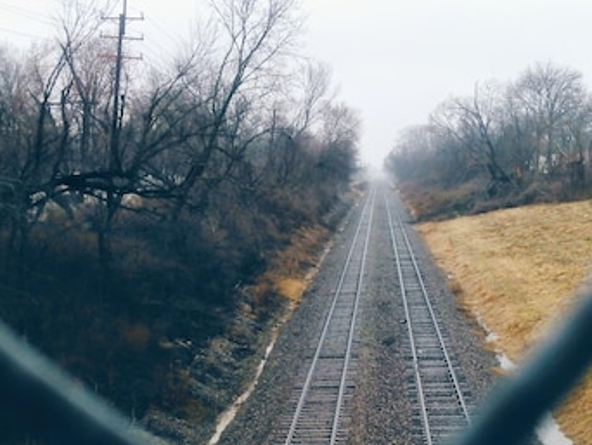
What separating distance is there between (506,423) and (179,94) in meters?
17.4

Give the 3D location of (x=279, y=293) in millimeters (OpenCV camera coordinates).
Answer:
(-406, 1847, 20540)

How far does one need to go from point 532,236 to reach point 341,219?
1992 cm

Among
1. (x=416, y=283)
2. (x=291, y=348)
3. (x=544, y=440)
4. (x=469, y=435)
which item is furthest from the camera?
(x=416, y=283)

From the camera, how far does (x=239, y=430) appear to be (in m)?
11.0

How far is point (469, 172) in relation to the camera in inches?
2566

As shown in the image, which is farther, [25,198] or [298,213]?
[298,213]

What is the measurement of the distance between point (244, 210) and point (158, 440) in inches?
701

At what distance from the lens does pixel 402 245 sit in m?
32.5

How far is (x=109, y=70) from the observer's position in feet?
67.8

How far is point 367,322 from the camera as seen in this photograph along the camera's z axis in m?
17.3

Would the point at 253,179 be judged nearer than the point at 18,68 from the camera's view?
No

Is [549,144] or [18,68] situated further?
[549,144]

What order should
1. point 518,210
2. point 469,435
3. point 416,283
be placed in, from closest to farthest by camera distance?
1. point 469,435
2. point 416,283
3. point 518,210

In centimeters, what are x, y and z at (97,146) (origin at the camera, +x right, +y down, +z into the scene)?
(-490, -189, 2030)

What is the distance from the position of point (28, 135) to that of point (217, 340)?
5098 mm

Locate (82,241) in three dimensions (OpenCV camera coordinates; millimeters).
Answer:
(-4543, 417, 17409)

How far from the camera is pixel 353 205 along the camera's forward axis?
6471cm

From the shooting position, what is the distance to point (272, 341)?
1619 centimetres

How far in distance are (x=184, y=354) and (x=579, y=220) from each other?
22635 mm

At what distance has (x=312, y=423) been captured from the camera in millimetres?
11026

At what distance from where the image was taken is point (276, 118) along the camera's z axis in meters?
34.3

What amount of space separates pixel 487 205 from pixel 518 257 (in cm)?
1803
